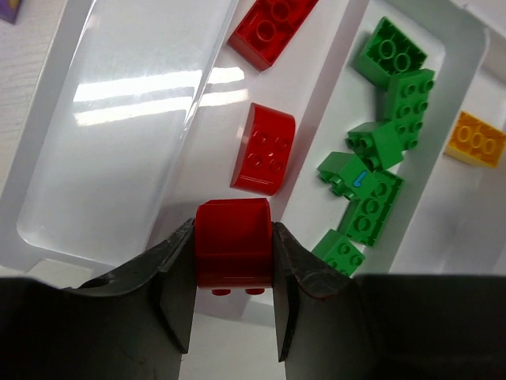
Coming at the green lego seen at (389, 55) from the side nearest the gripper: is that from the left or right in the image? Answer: left
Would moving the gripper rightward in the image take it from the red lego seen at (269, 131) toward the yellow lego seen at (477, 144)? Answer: yes
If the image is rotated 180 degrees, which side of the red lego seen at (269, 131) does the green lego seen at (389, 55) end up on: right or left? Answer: left
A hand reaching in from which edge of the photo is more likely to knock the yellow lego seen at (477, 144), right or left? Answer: right
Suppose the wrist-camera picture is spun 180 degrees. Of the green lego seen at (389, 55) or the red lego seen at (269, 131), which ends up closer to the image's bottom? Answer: the green lego
